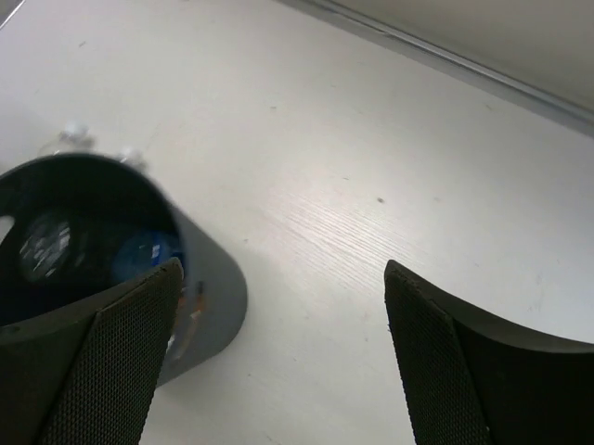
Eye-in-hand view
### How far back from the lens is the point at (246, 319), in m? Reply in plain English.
The distance from the camera to the point at (246, 319) is 0.465 metres.

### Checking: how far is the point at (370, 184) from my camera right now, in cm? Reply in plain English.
The point at (370, 184) lies at roughly 49.5 centimetres from the camera.

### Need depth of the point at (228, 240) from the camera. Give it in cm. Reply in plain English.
From the lens, the point at (228, 240) is about 49.4 centimetres away.

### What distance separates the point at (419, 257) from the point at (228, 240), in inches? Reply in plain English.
The point at (419, 257) and the point at (228, 240) are 9.9 inches apart.

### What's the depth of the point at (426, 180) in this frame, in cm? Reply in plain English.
The distance from the camera to the point at (426, 180) is 48.9 centimetres.

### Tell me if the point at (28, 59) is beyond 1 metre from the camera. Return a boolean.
False

